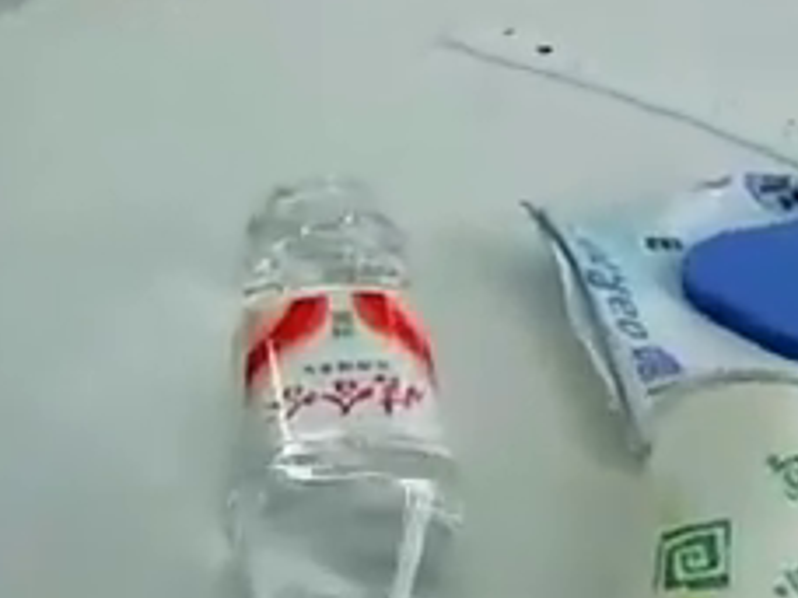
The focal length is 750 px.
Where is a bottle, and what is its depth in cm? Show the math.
Pixel: (344, 477)
Edges: (232, 499), (448, 455)
Apparent size = √((448 − 232)² + (499 − 455)²) = 220 px
Real size ≈ 5.1 cm
Depth = focal length × real size ÷ apparent size = 750 × 5.1 ÷ 220 = 17.4 cm
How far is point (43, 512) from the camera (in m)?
0.224
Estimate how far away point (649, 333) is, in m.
0.220
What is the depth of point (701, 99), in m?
0.356
